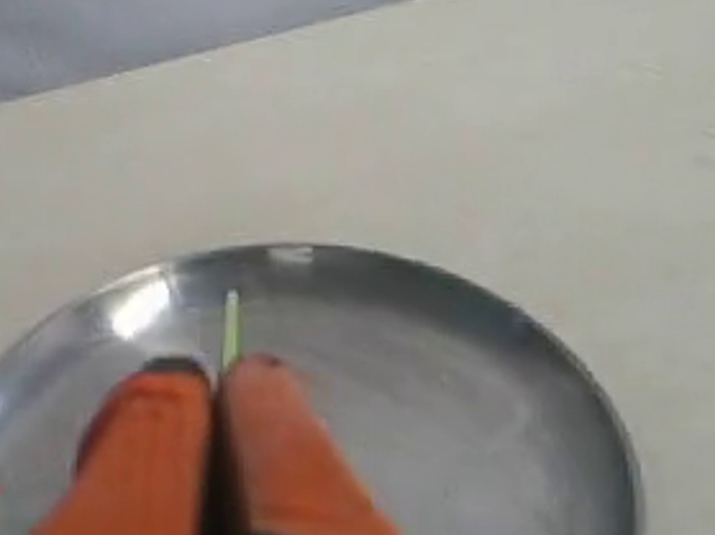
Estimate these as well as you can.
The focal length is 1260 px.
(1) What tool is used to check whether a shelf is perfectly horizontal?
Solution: A spirit level
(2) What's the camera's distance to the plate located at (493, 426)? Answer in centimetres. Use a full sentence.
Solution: The camera is separated from the plate located at (493, 426) by 53.5 cm.
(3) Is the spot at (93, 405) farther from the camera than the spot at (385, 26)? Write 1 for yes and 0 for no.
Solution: 0
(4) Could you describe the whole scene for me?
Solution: Two orange gripper fingers reach over a round, silvery metal plate, with a thin pale green stick at their tips. The plate rests on a plain, cream-coloured surface, and a greyish area shows in the top left corner.
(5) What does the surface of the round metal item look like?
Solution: It is smooth and shiny, with a bright patch of reflected light near its rim.
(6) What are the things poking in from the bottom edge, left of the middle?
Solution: They are the two orange fingers of a gripper, with darker tips.
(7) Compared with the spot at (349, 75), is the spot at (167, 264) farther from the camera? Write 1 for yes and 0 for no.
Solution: 0
